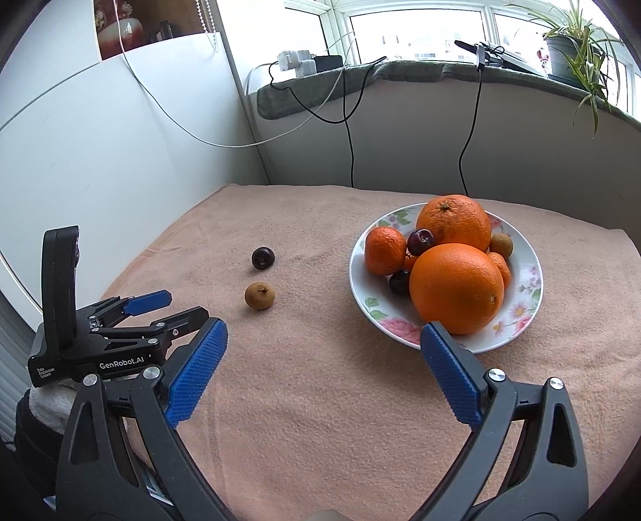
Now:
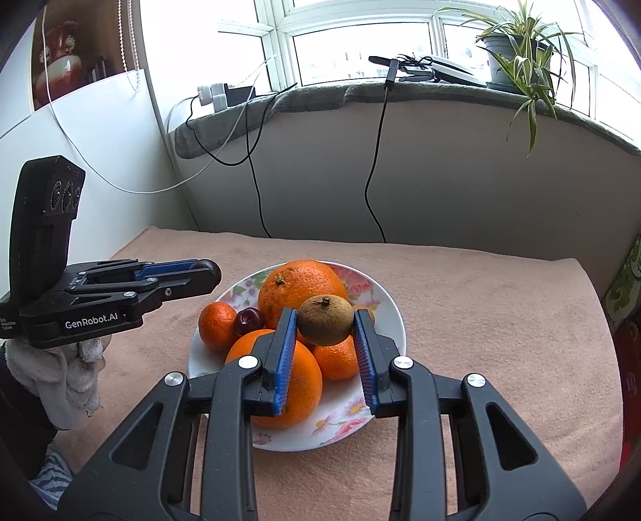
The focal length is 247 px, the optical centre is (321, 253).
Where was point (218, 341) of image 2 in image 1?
[393, 261]
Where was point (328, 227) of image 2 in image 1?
[418, 190]
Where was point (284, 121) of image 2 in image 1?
[383, 88]
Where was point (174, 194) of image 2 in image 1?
[252, 152]
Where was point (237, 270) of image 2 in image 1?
[359, 214]
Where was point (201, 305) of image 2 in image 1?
[329, 245]
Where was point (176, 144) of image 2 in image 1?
[258, 104]
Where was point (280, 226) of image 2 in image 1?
[369, 187]
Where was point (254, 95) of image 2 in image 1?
[344, 63]
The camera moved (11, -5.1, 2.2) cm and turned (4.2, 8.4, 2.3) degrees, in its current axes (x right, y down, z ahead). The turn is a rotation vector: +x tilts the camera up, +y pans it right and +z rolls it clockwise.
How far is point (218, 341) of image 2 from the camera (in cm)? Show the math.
Same point in image 1: (393, 261)
Lens distortion: too large to triangulate
Depth ≈ 17.3 cm
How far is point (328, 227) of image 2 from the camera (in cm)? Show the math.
Same point in image 1: (418, 190)
Lens distortion: too large to triangulate
Depth ≈ 47.7 cm
